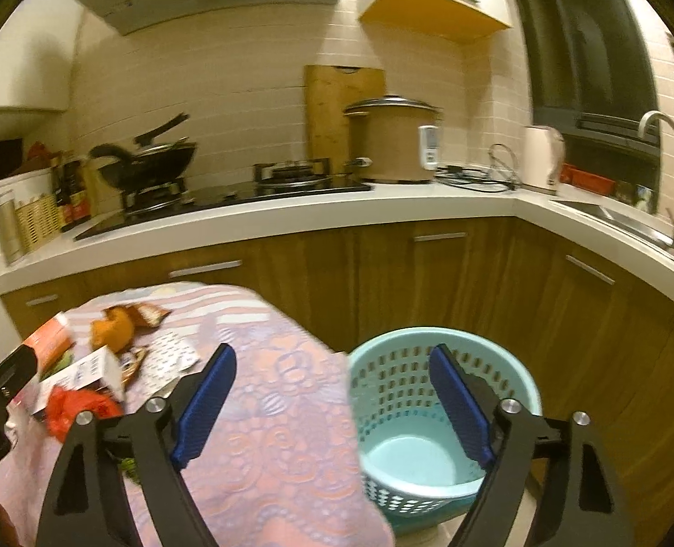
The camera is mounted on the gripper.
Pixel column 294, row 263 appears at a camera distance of 21.2 inches.
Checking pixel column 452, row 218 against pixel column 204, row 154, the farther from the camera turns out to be pixel column 204, row 154.
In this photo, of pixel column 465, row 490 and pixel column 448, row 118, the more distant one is pixel column 448, row 118.
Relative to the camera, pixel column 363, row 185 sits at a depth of 23.6 inches.
